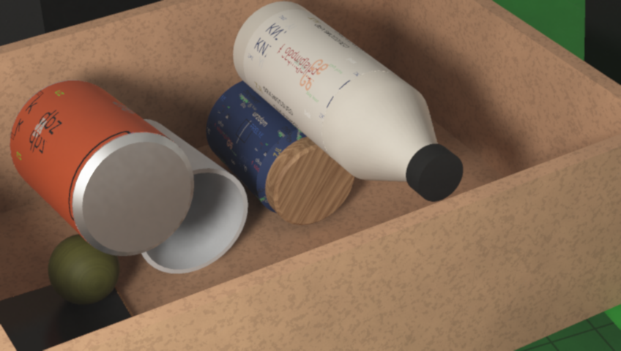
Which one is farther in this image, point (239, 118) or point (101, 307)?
point (239, 118)

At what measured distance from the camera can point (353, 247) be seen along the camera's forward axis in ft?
2.350

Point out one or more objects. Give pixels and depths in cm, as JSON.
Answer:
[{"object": "jar", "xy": [275, 158], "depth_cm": 90.0}, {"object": "can", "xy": [102, 167], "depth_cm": 77.1}]

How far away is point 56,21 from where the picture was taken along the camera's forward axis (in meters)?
2.467

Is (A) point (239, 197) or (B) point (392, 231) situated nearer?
(B) point (392, 231)

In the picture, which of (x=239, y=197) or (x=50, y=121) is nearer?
(x=50, y=121)

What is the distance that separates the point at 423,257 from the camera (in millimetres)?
746

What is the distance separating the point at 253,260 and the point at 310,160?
0.073m

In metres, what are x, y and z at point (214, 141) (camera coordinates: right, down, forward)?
(-0.064, -0.023, 0.952)

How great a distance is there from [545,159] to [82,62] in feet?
1.013

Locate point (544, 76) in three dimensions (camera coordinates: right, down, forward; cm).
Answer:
(14.7, -6.2, 88.7)

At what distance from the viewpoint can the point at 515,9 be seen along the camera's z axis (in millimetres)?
1174

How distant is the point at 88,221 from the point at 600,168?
28.5cm

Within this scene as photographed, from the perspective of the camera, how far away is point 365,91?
81.4 cm

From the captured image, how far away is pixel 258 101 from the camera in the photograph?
93.4 centimetres

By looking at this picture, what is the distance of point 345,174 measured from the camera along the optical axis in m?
0.916

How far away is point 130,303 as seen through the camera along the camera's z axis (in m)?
0.869

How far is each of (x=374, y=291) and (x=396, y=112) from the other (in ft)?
0.386
